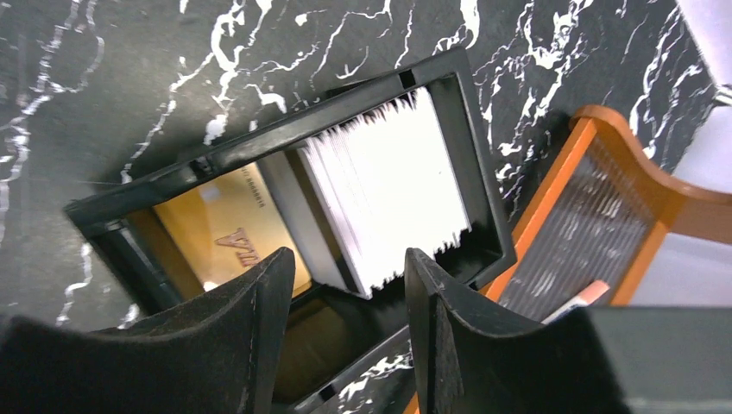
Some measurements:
Question: Distance between the spot at (148,254) and the spot at (592,69) please
I need it in m.
Answer: 0.360

Question: Camera-to-spot at (592,69) range (m)?
Answer: 0.321

Question: I want to know how far the spot at (441,190) is from the camera. I need it in m.
Answer: 0.202

Question: Estimate depth: the spot at (28,112). I need it in m.
Answer: 0.164

Question: How far does the camera sit from the spot at (299,340) (m)?
Answer: 0.201

Question: Determine whether the spot at (210,213) is located at a distance greater than 0.12m from the camera.
Answer: yes

Question: closest to cam between the spot at (148,254) and the spot at (244,375)?
Answer: spot at (244,375)

